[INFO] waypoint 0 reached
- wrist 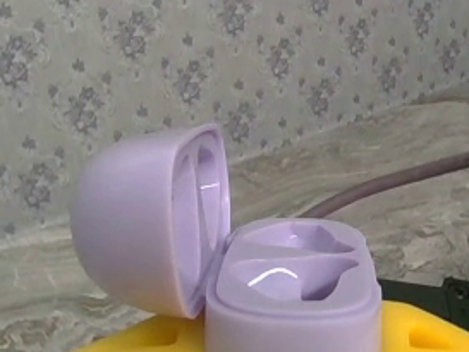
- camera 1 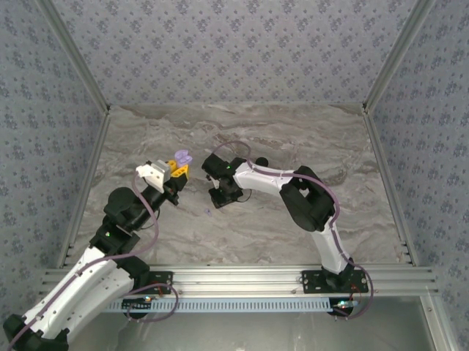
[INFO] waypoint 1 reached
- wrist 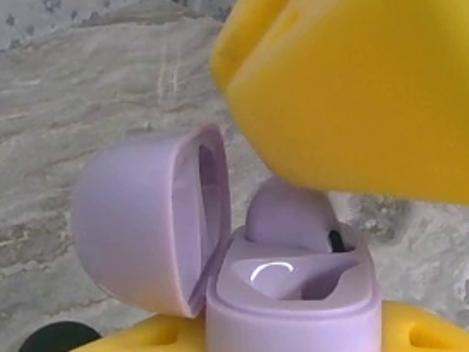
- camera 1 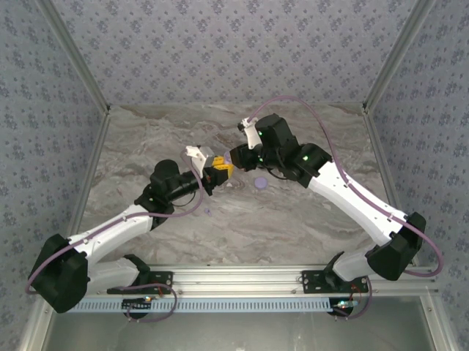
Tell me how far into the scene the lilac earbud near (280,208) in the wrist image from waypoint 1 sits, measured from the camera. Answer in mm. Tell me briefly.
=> 89 millimeters.
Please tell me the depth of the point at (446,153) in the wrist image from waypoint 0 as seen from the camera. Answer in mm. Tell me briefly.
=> 756 millimeters from the camera.
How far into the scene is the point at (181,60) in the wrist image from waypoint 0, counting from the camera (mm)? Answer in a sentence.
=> The camera is 699 millimeters from the point at (181,60) in the wrist image from waypoint 0.
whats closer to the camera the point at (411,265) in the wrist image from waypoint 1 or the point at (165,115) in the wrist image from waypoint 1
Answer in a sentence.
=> The point at (411,265) in the wrist image from waypoint 1 is nearer the lens.
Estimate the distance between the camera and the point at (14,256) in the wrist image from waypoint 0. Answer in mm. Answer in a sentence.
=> The point at (14,256) in the wrist image from waypoint 0 sits about 636 millimeters away.
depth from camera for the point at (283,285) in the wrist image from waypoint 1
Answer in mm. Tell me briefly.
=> About 81 millimeters from the camera.
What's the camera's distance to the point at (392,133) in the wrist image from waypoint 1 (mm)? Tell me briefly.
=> 72 millimeters or so.
